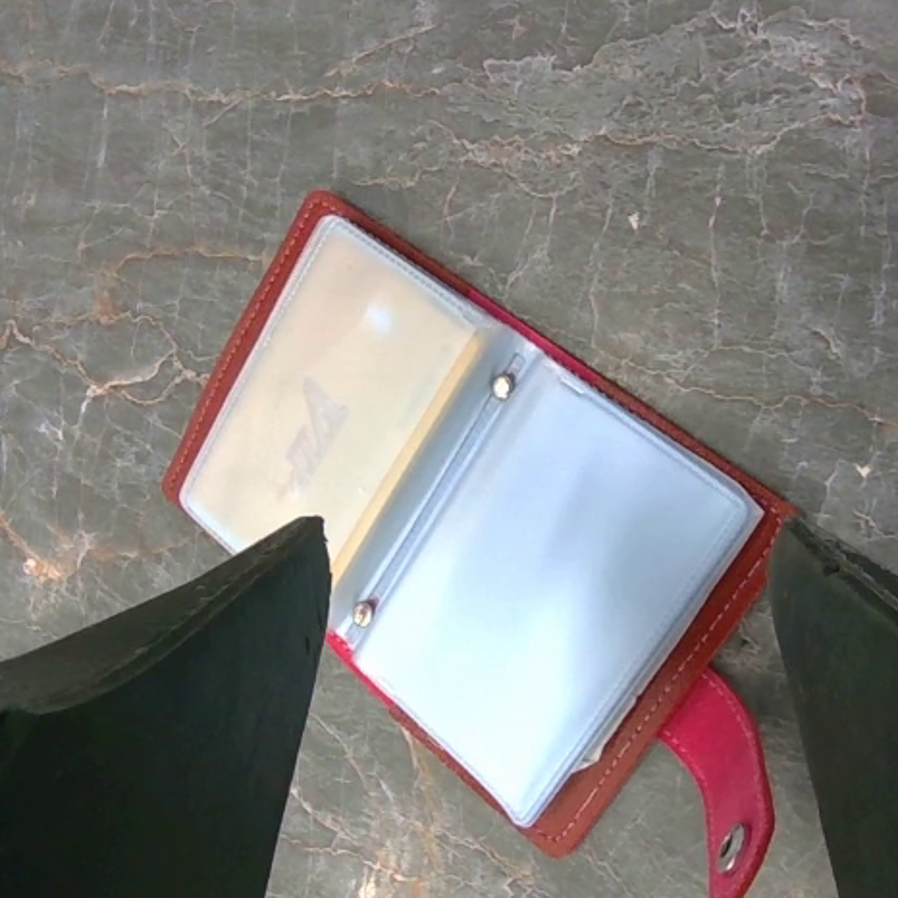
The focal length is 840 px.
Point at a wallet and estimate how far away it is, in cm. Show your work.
Position in the image: (552, 540)
Endpoints: (402, 724), (628, 395)
Size in the image = sqrt((628 - 402)**2 + (724 - 395)**2) = 399 px
True size ~ 10.1 cm
Distance from the camera = focal length * true size / size in the image = 840 * 10.1 / 399 = 21.3 cm
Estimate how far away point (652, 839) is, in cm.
19.5
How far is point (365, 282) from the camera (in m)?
0.215
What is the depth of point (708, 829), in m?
0.187
